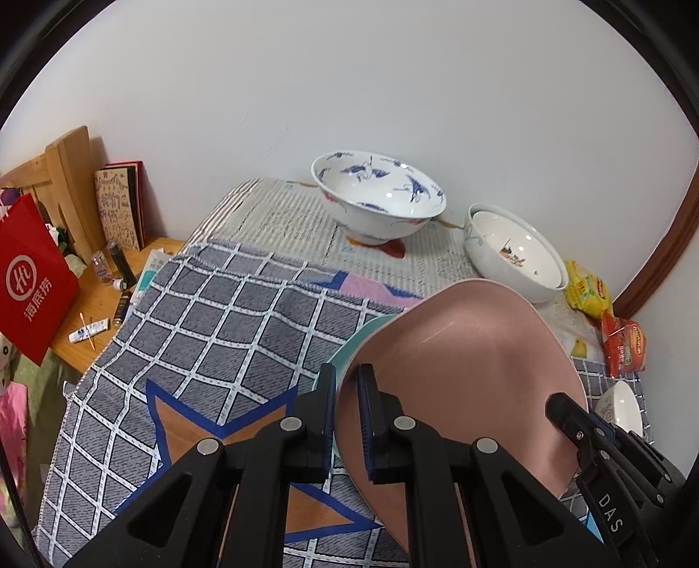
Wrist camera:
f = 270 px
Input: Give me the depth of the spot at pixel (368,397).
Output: Estimated at 92 mm.
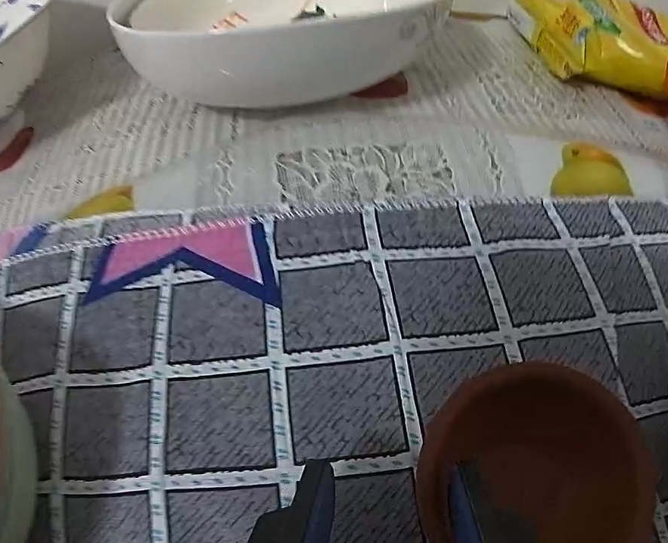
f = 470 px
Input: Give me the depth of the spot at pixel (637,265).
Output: Estimated at 181 mm.
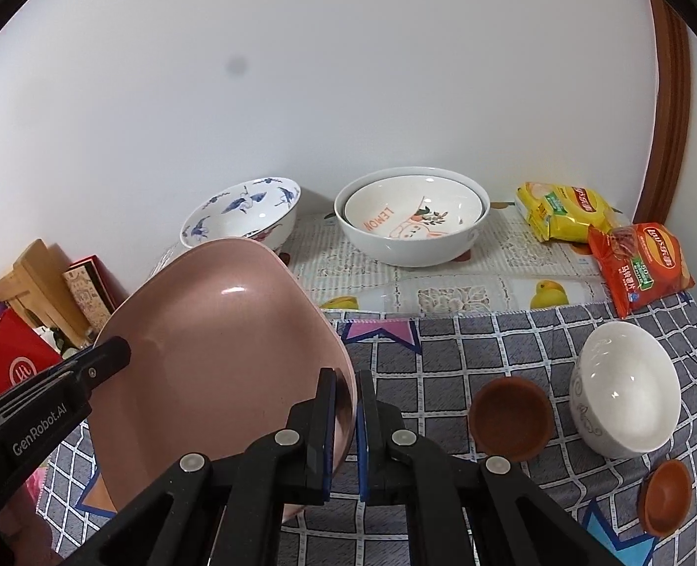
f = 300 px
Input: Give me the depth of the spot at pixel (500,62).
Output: Estimated at 313 mm.
